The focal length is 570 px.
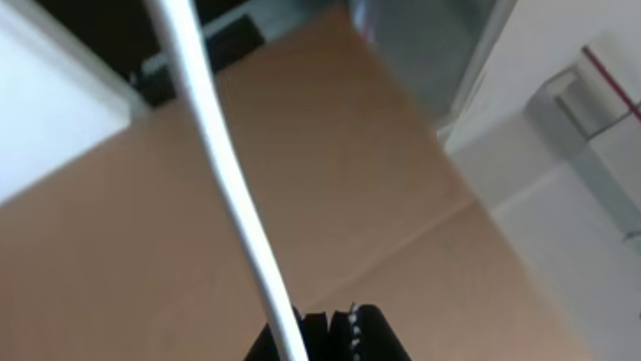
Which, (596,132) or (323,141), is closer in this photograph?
(323,141)

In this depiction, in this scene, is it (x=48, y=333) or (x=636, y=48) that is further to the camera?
(x=636, y=48)

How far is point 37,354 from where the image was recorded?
0.914 metres

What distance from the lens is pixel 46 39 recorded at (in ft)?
2.254

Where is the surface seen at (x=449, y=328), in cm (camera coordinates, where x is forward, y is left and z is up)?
(87.1, -19.3, -21.9)

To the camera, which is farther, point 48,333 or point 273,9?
point 273,9

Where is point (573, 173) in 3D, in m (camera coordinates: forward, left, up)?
(3.457, -1.536, 0.046)

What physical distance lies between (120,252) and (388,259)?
426 mm

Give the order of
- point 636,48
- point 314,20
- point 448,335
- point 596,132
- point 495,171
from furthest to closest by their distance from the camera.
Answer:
point 495,171 > point 596,132 > point 636,48 > point 314,20 > point 448,335

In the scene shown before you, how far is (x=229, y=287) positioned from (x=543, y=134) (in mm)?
3055

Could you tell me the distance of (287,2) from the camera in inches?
39.59

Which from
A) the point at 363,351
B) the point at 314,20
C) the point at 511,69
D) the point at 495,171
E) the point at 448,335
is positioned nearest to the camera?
the point at 363,351

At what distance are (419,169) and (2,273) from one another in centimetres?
69.5

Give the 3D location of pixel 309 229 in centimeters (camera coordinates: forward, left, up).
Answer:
(90.5, 1.8, -7.5)

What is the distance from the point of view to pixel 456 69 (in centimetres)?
213.8

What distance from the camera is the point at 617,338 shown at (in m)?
3.300

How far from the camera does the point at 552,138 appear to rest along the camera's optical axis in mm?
3481

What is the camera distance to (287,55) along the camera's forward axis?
950mm

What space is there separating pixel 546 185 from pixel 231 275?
9.764 ft

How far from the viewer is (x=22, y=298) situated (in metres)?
0.934

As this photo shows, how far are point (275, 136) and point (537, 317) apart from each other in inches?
19.16

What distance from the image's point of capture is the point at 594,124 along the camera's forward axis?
3260mm

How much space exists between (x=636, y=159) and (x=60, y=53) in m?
3.204
